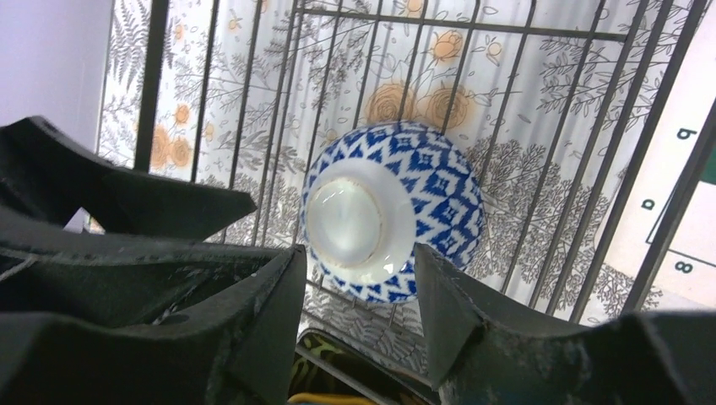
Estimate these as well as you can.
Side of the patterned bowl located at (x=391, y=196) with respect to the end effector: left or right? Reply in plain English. To grasp the patterned bowl, the jaws have to slide right.
